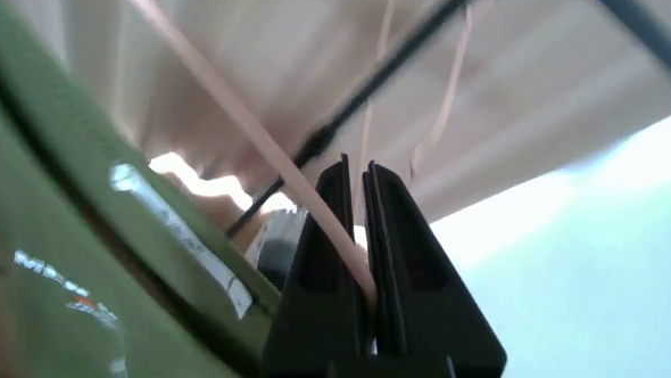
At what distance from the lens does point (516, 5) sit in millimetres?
650

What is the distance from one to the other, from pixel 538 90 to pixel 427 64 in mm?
281

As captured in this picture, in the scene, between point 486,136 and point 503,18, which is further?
point 486,136

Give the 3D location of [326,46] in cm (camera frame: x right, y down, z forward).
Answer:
(-1.6, -28.0, 71.9)

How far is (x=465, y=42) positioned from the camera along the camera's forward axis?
714 mm

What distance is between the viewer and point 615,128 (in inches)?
32.28

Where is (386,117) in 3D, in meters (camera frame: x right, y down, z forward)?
(0.127, -0.177, 0.914)

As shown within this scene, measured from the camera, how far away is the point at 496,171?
1026 mm

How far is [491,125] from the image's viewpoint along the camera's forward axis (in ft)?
3.084

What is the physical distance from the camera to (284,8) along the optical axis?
0.644m

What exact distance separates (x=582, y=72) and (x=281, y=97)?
66.2 centimetres

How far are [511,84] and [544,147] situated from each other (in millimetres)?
218

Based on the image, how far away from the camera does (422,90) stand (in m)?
0.830

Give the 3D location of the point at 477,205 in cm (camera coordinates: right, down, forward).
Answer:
(41.1, 4.8, 106.0)

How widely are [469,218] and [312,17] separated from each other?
717 millimetres

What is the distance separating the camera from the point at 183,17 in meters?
0.654

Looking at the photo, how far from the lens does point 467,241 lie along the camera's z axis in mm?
1062

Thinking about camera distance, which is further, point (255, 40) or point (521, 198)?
point (521, 198)

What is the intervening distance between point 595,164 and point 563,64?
0.257 metres

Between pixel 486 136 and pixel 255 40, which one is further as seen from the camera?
pixel 486 136

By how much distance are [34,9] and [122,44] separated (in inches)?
5.41
